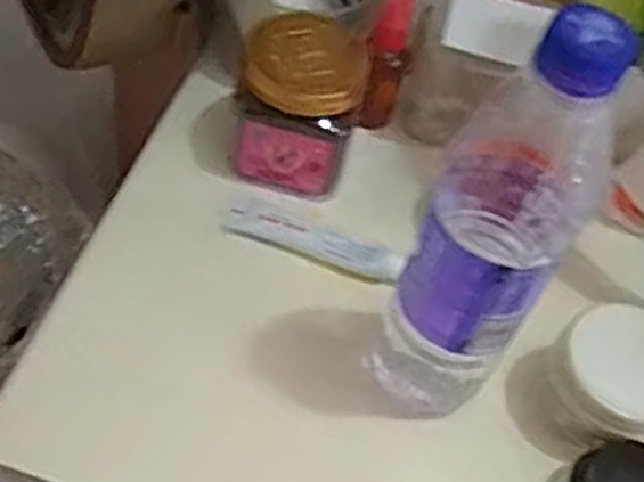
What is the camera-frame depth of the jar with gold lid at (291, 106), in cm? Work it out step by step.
Edges: (317, 15), (274, 190)
Physical span across the view ≈ 10.6 cm
Span in pixels = √((317 − 274)² + (190 − 15)²) = 180 px
Focal length ≈ 860 px
Distance from the camera = focal length × physical span ÷ span in pixels = 860 × 10.6 ÷ 180 = 50.6 cm
